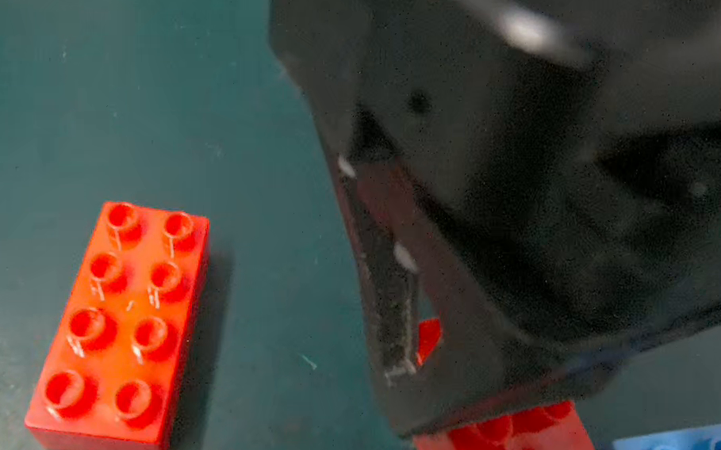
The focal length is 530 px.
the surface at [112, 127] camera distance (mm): 198
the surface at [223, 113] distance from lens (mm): 218
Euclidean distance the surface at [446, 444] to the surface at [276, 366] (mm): 57
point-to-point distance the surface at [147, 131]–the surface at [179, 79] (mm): 32
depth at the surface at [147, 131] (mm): 201
